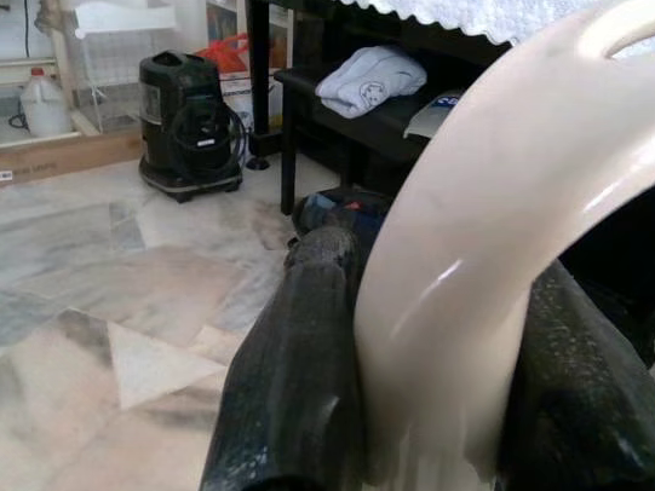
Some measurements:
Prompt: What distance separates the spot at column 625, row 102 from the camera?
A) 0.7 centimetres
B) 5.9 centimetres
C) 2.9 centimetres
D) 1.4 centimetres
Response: B) 5.9 centimetres

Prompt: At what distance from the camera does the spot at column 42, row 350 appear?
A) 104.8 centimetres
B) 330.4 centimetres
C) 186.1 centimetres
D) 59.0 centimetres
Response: A) 104.8 centimetres

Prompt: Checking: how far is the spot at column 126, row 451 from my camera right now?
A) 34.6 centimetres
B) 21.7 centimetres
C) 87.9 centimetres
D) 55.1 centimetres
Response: C) 87.9 centimetres

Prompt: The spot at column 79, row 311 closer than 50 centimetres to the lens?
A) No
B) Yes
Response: A) No

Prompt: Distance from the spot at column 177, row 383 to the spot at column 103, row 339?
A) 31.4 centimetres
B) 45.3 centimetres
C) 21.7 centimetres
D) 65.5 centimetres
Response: C) 21.7 centimetres

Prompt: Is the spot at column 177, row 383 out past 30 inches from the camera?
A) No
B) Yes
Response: B) Yes

